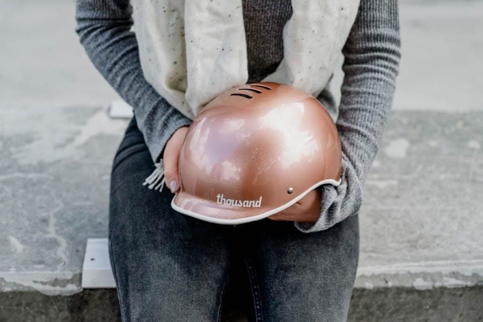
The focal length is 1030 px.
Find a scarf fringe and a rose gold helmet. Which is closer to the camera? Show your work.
Scarf fringe: at (156, 177), depth: about 163.0 cm
Rose gold helmet: at (256, 153), depth: about 147.1 cm
Comparison: 147.1 < 163.0
Answer: rose gold helmet
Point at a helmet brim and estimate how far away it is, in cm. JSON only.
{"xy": [227, 211], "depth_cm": 147.7}
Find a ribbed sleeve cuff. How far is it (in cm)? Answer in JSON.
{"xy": [337, 200], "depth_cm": 154.0}
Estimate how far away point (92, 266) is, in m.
1.745
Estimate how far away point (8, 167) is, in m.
2.098
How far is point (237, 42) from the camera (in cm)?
159.5
